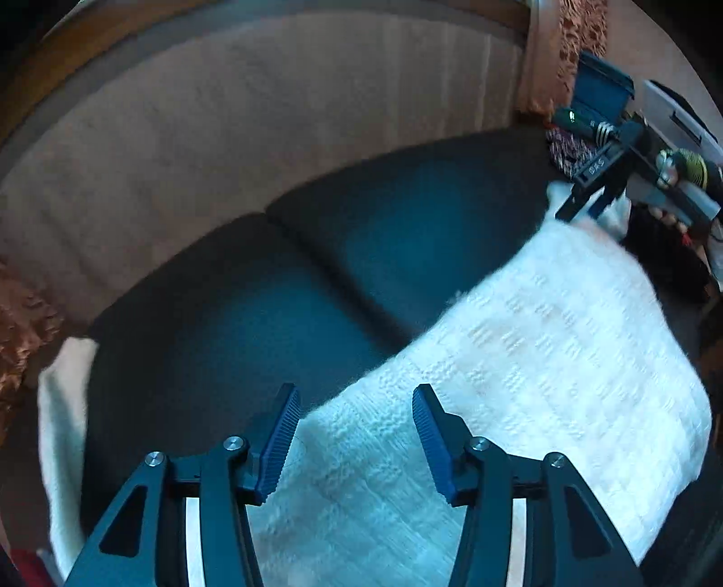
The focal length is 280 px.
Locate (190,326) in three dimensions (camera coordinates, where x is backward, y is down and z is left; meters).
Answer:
(-0.285, 0.023, 0.193)

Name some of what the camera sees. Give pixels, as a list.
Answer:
- white knitted garment (520, 361)
- beige backrest (271, 113)

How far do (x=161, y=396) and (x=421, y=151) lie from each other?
55.3 cm

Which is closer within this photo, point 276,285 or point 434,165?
point 276,285

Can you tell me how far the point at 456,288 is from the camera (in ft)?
0.943

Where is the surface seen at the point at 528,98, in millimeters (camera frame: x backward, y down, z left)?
(-543, -638, -526)

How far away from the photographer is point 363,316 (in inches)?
10.97

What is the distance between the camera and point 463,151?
1.486 feet

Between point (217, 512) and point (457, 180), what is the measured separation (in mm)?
475

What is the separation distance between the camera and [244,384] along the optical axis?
0.248 meters

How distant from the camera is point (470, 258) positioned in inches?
12.15

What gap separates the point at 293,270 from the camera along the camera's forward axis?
317 mm

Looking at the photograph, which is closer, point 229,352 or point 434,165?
point 229,352

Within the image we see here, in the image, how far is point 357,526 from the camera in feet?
0.308

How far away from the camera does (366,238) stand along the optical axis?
13.22 inches

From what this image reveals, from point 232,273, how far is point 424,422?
0.988 feet

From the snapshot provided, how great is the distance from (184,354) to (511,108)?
1.008 metres
